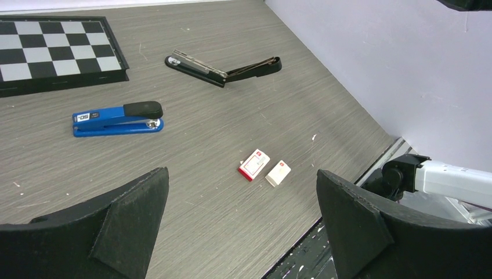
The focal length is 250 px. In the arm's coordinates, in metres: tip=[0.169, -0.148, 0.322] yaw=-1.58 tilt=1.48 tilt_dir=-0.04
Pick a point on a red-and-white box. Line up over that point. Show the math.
Red-and-white box: pixel (257, 161)
Where the gripper would land: (171, 259)
Error right in the image ≈ 0.143 m
Error up in the image ≈ 0.195 m
Image right, in the arm's axes = (cos(yaw), sin(yaw)) = (cos(-1.58), sin(-1.58)) = (-0.009, -1.000)
Image up, in the arm's axes = (-sin(yaw), cos(yaw)) = (1.000, -0.009)
Move = error right × image right + error up × image up = 0.143 × (-0.009, -1.000) + 0.195 × (1.000, -0.009) = (0.194, -0.145) m
New position = tip + move = (0.169, -0.148) + (0.194, -0.145) = (0.363, -0.293) m
Distance to move = √(0.194² + (-0.145)²) = 0.242 m
Lined up before moving (within 0.02 m)? 0.242 ≥ 0.02, so no
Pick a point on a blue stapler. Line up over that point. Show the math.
Blue stapler: pixel (134, 118)
Where the gripper would land: (171, 259)
Error right in the image ≈ -0.106 m
Error up in the image ≈ 0.215 m
Image right, in the arm's axes = (cos(yaw), sin(yaw)) = (cos(-1.58), sin(-1.58)) = (-0.009, -1.000)
Image up, in the arm's axes = (-sin(yaw), cos(yaw)) = (1.000, -0.009)
Move = error right × image right + error up × image up = -0.106 × (-0.009, -1.000) + 0.215 × (1.000, -0.009) = (0.216, 0.104) m
New position = tip + move = (0.169, -0.148) + (0.216, 0.104) = (0.385, -0.044) m
Distance to move = √(0.216² + 0.104²) = 0.240 m
Lined up before moving (within 0.02 m)? 0.240 ≥ 0.02, so no
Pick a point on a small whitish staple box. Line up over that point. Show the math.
Small whitish staple box: pixel (281, 171)
Where the gripper would land: (171, 259)
Error right in the image ≈ 0.198 m
Error up in the image ≈ 0.183 m
Image right, in the arm's axes = (cos(yaw), sin(yaw)) = (cos(-1.58), sin(-1.58)) = (-0.009, -1.000)
Image up, in the arm's axes = (-sin(yaw), cos(yaw)) = (1.000, -0.009)
Move = error right × image right + error up × image up = 0.198 × (-0.009, -1.000) + 0.183 × (1.000, -0.009) = (0.181, -0.200) m
New position = tip + move = (0.169, -0.148) + (0.181, -0.200) = (0.350, -0.348) m
Distance to move = √(0.181² + (-0.200)²) = 0.270 m
Lined up before moving (within 0.02 m)? 0.270 ≥ 0.02, so no
